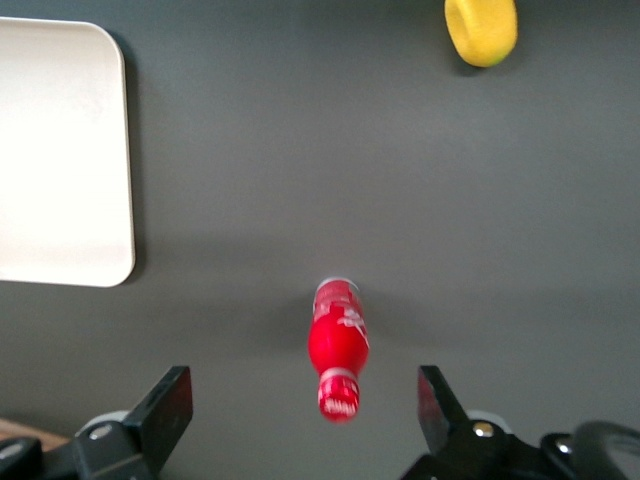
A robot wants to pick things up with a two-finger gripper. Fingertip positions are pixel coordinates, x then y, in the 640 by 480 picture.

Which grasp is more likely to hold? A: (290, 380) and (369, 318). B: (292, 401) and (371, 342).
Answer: B

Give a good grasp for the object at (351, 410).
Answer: [[304, 370], [371, 369]]

